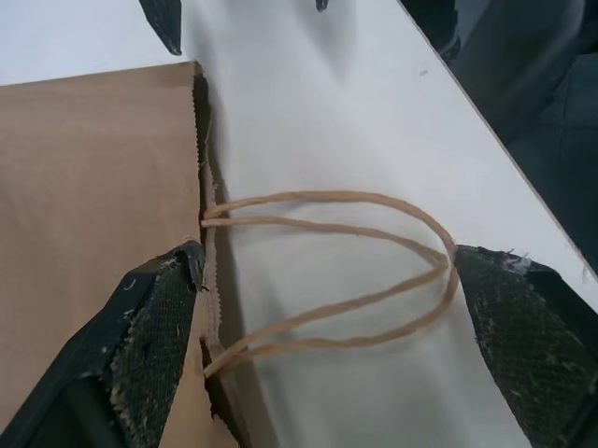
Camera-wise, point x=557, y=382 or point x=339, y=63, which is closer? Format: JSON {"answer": "point x=557, y=382"}
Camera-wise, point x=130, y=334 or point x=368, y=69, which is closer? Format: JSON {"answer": "point x=130, y=334"}
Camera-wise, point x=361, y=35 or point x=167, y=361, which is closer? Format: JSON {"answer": "point x=167, y=361"}
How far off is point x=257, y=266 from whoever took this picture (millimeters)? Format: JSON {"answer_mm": 165}
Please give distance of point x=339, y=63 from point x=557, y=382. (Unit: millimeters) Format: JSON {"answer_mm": 178}
